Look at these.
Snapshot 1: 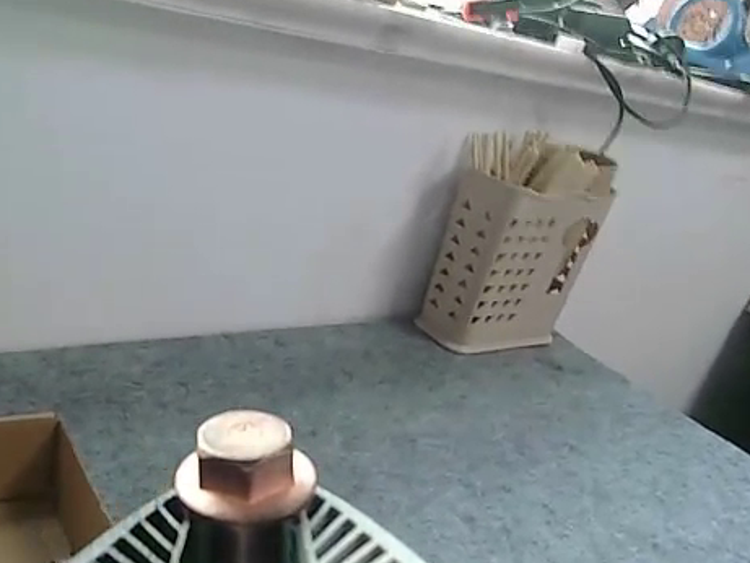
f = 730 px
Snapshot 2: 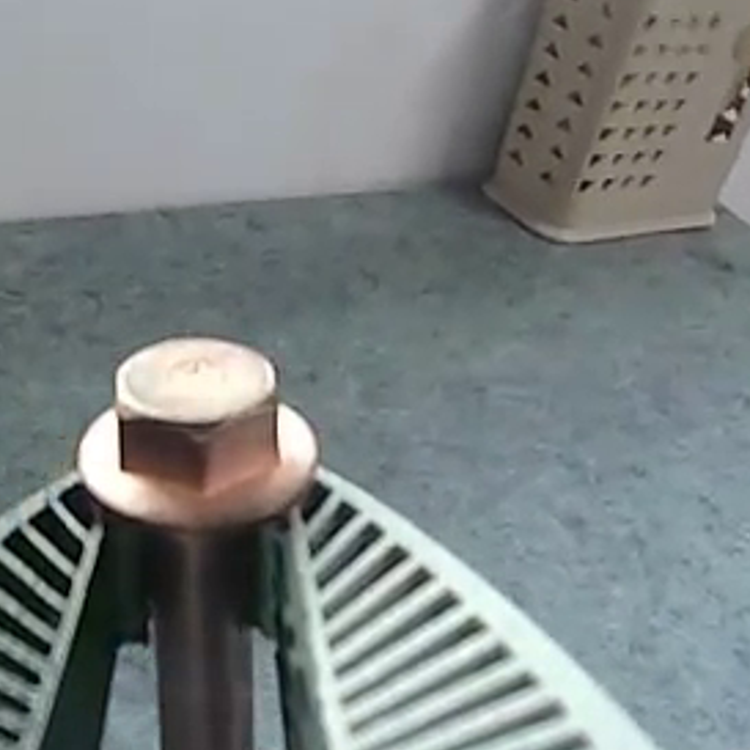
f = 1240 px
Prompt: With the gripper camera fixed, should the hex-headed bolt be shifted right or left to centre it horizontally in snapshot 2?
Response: Right.

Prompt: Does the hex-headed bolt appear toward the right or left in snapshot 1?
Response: Left.

